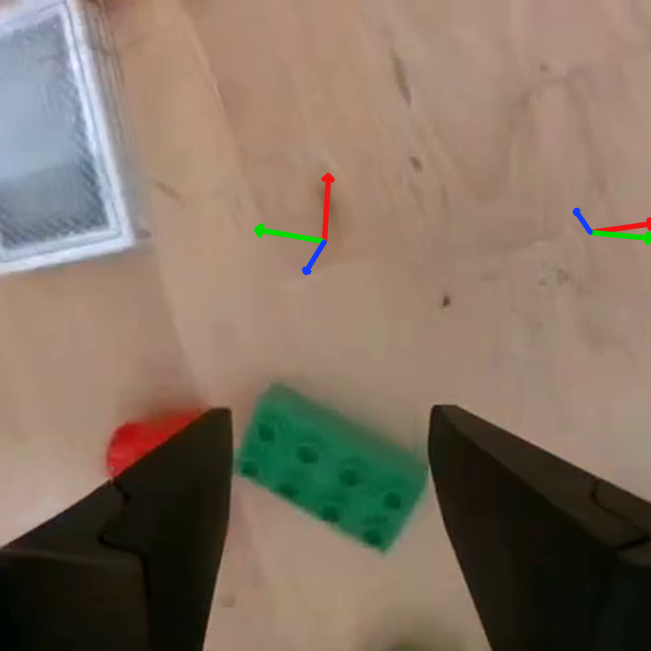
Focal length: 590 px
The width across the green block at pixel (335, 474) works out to 3.7 cm.
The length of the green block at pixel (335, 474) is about 6.3 cm.
